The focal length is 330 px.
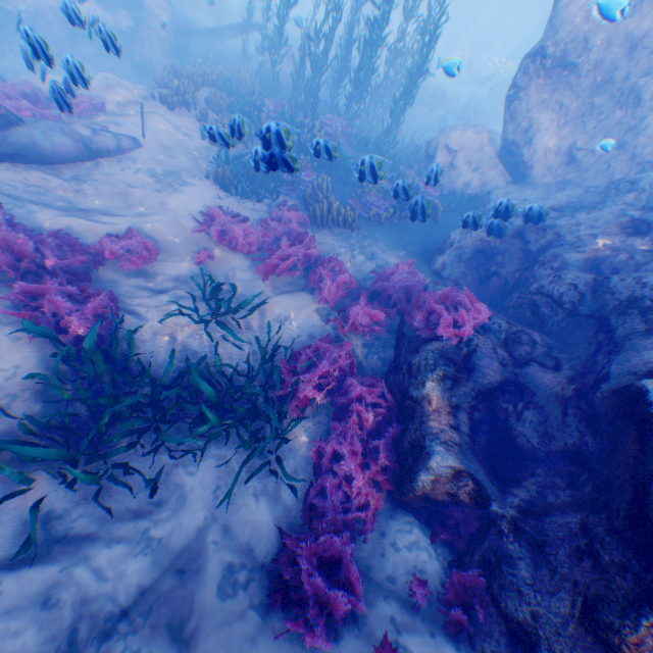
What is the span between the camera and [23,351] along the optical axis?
16.5 ft

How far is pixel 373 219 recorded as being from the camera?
10.5m

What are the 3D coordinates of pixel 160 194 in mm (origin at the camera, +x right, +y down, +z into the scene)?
(-4610, -3674, 9078)

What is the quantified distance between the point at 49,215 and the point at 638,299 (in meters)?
11.4

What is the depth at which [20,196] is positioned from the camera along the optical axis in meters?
7.14

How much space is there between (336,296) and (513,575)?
17.9ft

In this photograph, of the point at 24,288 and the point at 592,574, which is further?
the point at 24,288

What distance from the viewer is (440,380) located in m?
5.25

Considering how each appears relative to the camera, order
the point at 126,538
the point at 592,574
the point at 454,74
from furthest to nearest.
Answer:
the point at 454,74 > the point at 126,538 > the point at 592,574

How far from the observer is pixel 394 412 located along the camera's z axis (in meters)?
5.64

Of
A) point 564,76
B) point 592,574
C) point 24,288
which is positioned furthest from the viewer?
point 564,76

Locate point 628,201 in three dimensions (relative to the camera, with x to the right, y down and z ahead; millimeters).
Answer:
(7496, -3107, 8117)

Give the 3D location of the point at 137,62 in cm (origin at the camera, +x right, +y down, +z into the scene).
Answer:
(-985, -1372, 1698)

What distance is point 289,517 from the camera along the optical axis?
4.77 meters

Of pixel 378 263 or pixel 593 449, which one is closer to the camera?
pixel 593 449

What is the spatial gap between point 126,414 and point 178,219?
574cm

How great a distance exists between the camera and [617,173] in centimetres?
1085

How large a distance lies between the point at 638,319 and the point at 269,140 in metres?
6.90

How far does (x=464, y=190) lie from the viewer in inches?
490

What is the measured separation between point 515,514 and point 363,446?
228 centimetres

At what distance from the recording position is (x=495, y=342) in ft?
19.4

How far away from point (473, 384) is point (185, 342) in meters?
5.25

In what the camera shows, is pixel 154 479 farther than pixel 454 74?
No
